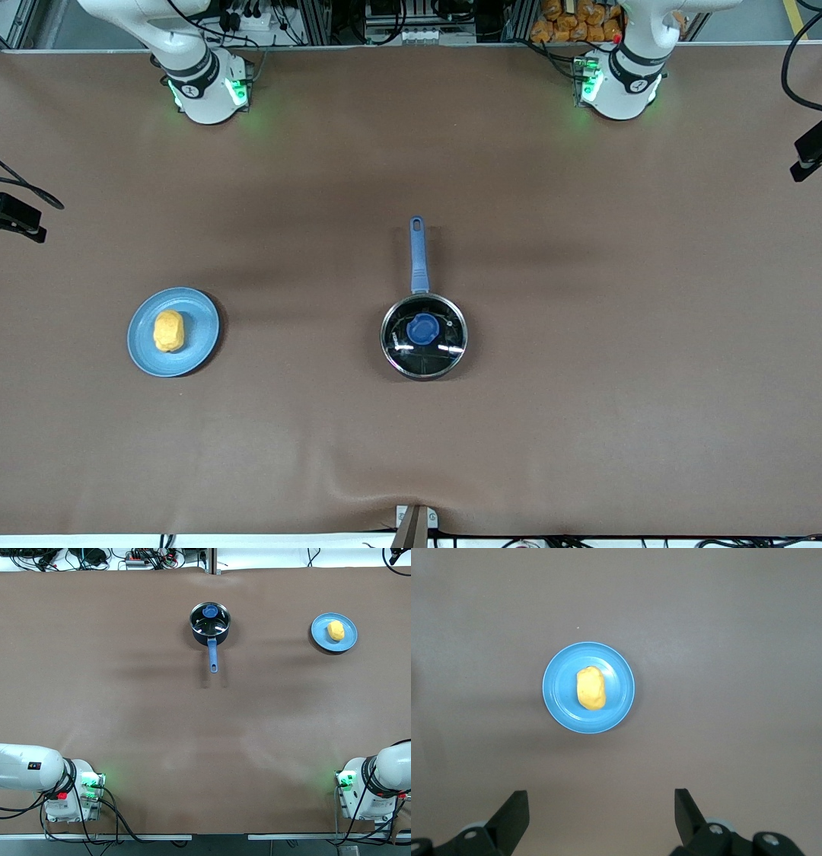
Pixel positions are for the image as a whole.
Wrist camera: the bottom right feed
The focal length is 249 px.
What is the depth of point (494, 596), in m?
0.524
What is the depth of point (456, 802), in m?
0.581
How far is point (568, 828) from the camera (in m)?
0.595
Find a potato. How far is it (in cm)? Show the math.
Pixel: (592, 688)
Endpoints: (591, 666), (591, 709)
Size in pixels = 709 - 666 = 43 px
Real size ≈ 9.0 cm
Depth = focal length * real size / size in pixels = 249 * 9.0 / 43 = 52.1 cm
